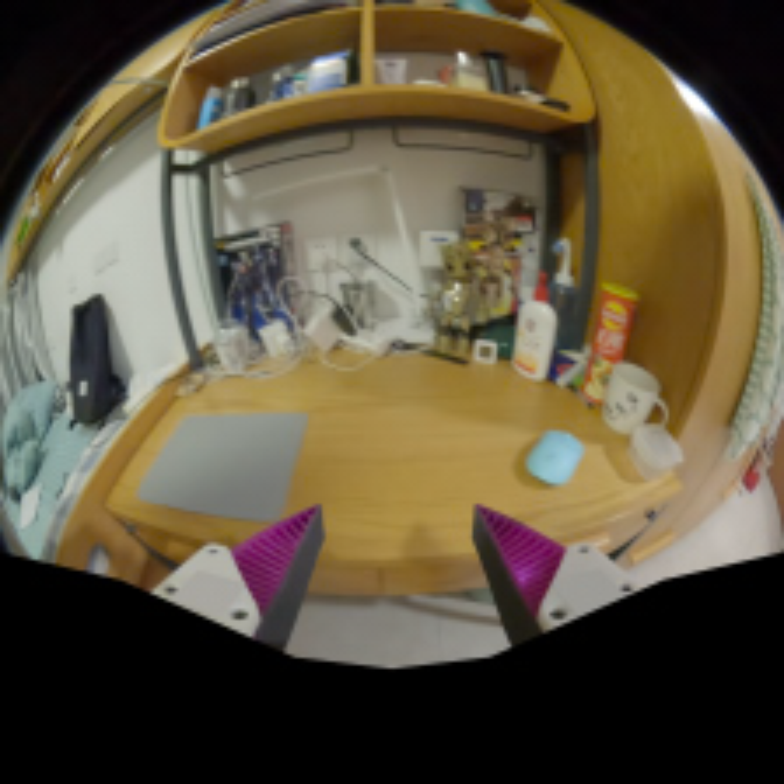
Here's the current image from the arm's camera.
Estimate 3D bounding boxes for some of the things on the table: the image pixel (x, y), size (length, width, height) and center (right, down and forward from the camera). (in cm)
1. light blue object: [554, 456], [9.3, 6.4, 3.4], [21.5, 8.9, 35.6] cm

